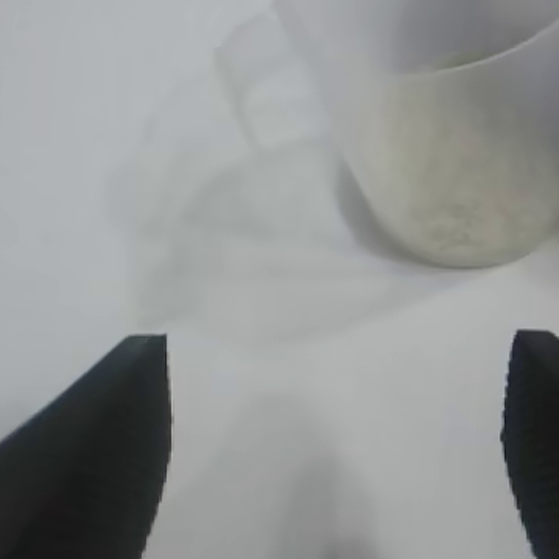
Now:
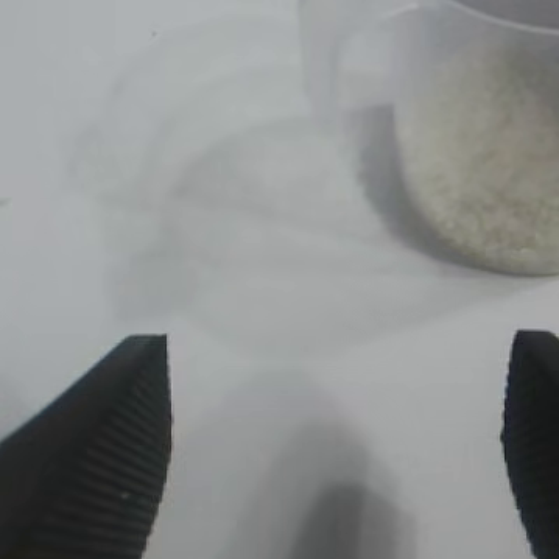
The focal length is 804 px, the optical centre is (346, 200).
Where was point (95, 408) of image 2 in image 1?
on the gripper
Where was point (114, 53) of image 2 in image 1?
[144, 107]
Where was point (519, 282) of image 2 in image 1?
[465, 275]
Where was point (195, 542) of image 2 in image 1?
[192, 510]
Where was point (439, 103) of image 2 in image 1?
[352, 135]
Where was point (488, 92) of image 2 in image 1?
[376, 125]
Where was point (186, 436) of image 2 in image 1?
[188, 427]
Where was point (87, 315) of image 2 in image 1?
[118, 334]
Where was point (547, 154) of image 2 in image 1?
[443, 168]
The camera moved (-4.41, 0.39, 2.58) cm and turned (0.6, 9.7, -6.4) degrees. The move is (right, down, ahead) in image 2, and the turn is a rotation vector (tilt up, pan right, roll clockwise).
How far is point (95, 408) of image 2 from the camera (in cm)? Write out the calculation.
Same point in image 1: it moves with the camera, so can't triangulate
Estimated depth ≈ 9.5 cm
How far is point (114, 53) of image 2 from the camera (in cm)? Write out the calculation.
Same point in image 1: (144, 107)
Lens distortion: small
Corrected for the turn = (144, 107) rotated by (-0.6, -9.7, 6.4) degrees = (4, 79)
Disparity in x = 4 - 114 = -110 px
Pixels from centre = 4 - 346 = -342 px
Depth = (focal length * move right - pixels from centre * move ahead) / disparity = (804 * (-4.41) - (-342) * 2.58) / (-110) = (-3545.64 - (-882.36)) / (-110) = -2663.28 / (-110) = 24.2 cm
